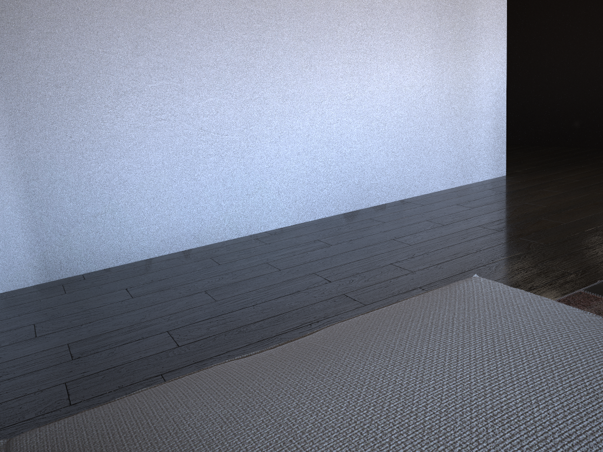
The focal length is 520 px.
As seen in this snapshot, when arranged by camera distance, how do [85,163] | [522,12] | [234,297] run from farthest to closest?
[522,12]
[85,163]
[234,297]

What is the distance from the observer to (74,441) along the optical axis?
0.74 meters

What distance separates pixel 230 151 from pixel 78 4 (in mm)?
1036

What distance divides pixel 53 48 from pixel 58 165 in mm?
548

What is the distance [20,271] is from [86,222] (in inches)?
15.2

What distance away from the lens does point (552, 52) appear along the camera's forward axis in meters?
5.21

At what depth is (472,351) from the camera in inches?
31.5

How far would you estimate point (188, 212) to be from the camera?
2.93 meters

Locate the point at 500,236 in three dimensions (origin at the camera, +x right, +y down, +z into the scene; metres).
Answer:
(1.01, 0.04, 2.65)

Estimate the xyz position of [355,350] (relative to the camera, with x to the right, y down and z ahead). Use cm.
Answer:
(9, 20, 86)

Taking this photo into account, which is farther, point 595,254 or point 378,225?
point 378,225

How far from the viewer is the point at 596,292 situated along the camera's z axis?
6.18ft

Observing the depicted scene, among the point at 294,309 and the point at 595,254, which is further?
the point at 595,254

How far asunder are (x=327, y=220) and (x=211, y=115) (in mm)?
972

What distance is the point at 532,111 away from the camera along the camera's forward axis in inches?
219

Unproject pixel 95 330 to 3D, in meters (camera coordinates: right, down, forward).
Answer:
(-0.79, 0.39, 2.00)

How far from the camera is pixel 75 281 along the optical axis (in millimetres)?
2610

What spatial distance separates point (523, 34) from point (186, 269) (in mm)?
4620

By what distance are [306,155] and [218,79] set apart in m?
0.71

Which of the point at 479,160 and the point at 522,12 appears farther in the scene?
the point at 522,12

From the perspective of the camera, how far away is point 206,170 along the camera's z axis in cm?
294

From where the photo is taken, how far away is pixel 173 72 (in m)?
2.75

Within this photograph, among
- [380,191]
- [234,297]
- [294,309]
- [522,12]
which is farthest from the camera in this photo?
[522,12]
